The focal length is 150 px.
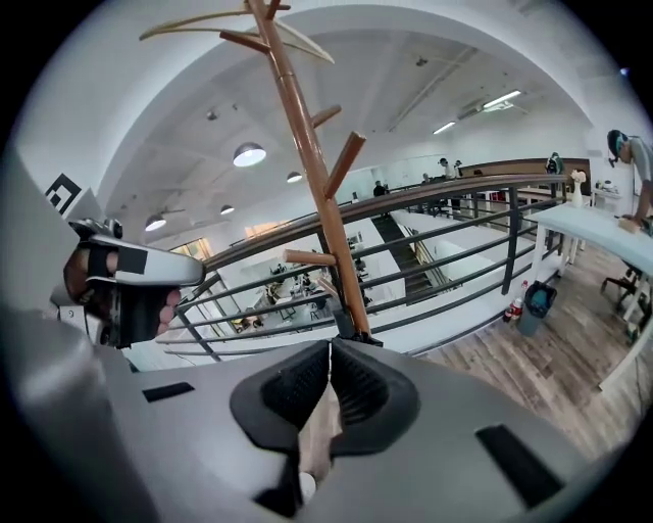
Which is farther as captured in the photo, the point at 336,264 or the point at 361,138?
the point at 336,264

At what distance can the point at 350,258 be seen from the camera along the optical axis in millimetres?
273

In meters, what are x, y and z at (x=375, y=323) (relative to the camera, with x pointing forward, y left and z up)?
(1.060, -0.322, -0.432)

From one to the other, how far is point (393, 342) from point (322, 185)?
1107 mm

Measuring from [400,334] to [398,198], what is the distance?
88.6 cm

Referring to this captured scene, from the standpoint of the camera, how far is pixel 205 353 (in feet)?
3.910

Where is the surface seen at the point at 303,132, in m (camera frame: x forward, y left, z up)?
(0.191, 0.042, 0.197)

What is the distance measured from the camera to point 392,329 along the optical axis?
40.03 inches

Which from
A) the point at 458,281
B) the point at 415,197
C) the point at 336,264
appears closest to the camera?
the point at 336,264

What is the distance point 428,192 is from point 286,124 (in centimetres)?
495.5

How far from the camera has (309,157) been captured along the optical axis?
0.207 metres

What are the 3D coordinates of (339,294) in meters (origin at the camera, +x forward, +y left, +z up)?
(0.286, -0.015, -0.058)

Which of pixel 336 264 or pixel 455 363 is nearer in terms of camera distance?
pixel 336 264

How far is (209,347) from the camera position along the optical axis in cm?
118.2

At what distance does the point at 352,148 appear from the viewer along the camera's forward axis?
16.2 cm

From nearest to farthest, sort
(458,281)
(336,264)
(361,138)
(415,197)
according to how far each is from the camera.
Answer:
(361,138) < (336,264) < (415,197) < (458,281)

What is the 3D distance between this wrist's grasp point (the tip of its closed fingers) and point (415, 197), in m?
0.808

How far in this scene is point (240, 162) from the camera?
6.945ft

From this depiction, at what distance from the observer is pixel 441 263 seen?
32.26 inches

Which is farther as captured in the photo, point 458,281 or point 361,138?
point 458,281

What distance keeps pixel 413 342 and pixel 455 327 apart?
35.6 cm

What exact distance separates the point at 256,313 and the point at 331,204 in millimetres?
1005

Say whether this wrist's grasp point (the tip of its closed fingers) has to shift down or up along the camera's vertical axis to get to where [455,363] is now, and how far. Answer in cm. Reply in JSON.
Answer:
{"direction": "down", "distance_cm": 60.0}

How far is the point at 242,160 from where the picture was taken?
209.0 cm

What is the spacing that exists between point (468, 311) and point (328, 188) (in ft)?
4.584

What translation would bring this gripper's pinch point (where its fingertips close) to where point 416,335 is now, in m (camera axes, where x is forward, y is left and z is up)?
(0.862, -0.614, -0.459)
